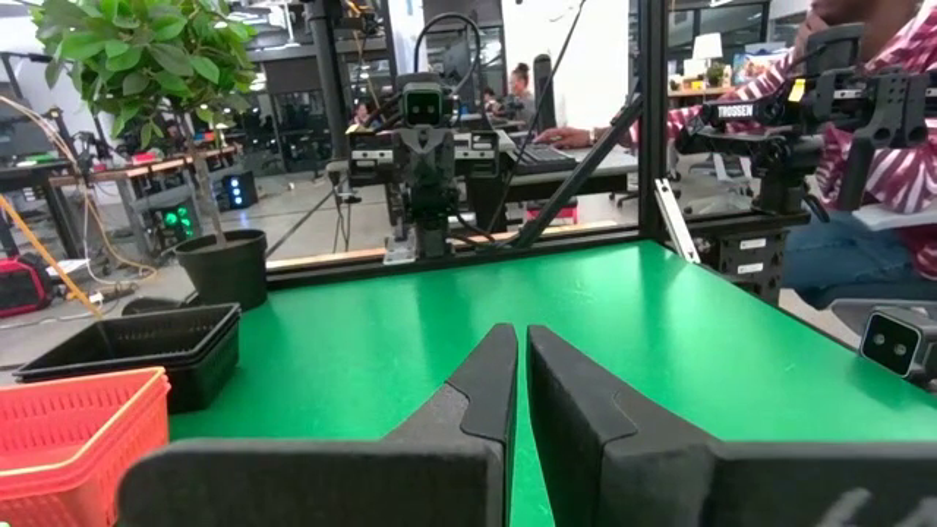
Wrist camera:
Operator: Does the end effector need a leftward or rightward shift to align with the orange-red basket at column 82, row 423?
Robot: left
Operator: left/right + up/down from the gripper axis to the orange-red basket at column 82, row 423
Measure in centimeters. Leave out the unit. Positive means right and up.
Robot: -32.4, -19.2
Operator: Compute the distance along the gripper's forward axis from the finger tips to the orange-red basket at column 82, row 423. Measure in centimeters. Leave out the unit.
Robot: 21.4
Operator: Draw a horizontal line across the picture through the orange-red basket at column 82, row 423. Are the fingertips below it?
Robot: no
